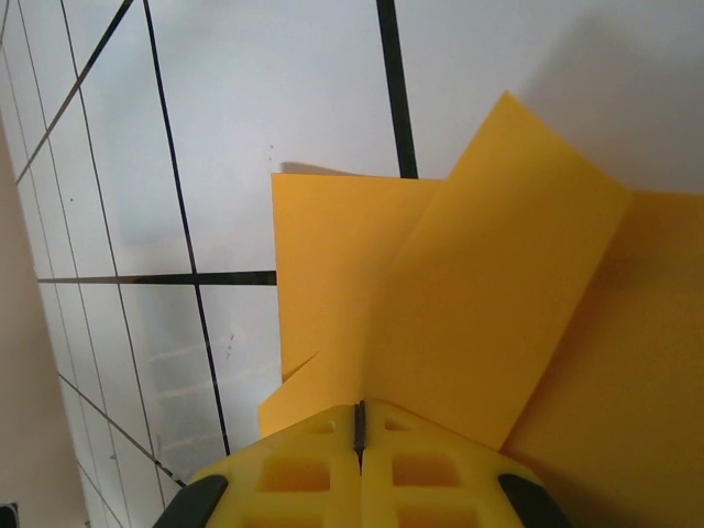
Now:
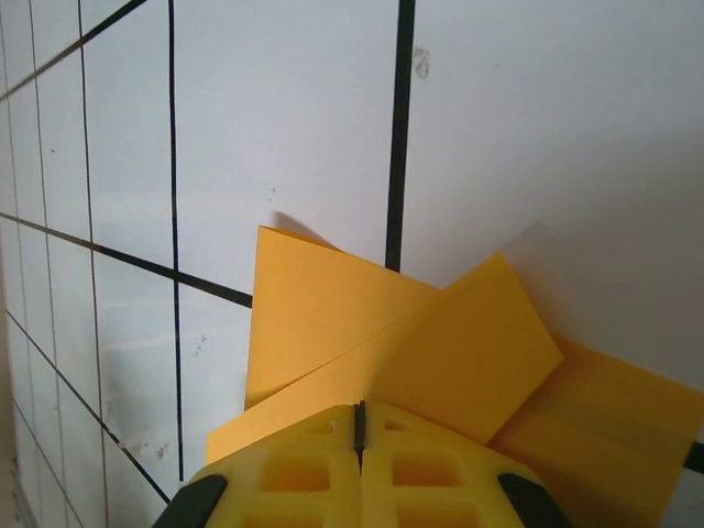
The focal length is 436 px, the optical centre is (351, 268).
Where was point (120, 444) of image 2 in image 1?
[173, 477]
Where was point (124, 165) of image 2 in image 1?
[132, 186]
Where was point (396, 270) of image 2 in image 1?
[414, 176]
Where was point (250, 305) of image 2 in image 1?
[272, 278]
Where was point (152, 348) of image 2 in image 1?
[186, 364]
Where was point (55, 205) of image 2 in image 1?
[81, 251]
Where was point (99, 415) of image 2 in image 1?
[151, 452]
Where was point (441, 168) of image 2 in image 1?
[443, 43]
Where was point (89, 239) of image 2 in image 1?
[114, 273]
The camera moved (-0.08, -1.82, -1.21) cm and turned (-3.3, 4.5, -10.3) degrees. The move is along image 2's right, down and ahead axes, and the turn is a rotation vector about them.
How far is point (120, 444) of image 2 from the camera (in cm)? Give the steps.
Match in image 1: (173, 477)
Lens distortion: small
With the camera's turn undone = (173, 477) rotated by (3.3, -4.5, 10.3) degrees = (103, 416)
Parallax in y = 416 - 444 = -28 px
Pixels from centre = 416 - 268 = 148 px
Depth = (focal length · move down - pixels from centre · move ahead) / parallax = (436 · (-1.82) - 148 · (-1.21)) / (-28) = (-793.52 - (-179.08)) / (-28) = -614.44 / (-28) = 21.9 cm
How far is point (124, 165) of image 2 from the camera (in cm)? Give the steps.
Match in image 1: (132, 186)
Lens distortion: small
With the camera's turn undone = (132, 186) rotated by (3.3, -4.5, 10.3) degrees = (106, 112)
Parallax in y = 112 - 165 = -53 px
Pixels from centre = 112 - 268 = -156 px
Depth = (focal length · move down - pixels from centre · move ahead) / parallax = (436 · (-1.82) - (-156) · (-1.21)) / (-53) = (-793.52 - 188.76) / (-53) = -982.28 / (-53) = 18.5 cm
